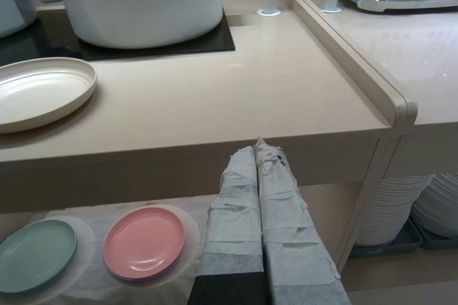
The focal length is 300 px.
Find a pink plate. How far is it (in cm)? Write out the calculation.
Position in the image: (143, 242)
Opposite edges: (105, 262), (182, 224)
Span in the image = √((182 − 105)² + (262 − 224)²) = 86 px
Physical span ≈ 19.2 cm
Distance from the camera = focal length × physical span ÷ span in the image = 300 × 19.2 ÷ 86 = 67.0 cm
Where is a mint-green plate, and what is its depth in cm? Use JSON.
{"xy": [32, 256], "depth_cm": 72.1}
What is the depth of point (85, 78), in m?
0.467
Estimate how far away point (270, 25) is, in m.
0.649
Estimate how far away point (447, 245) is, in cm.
77.3
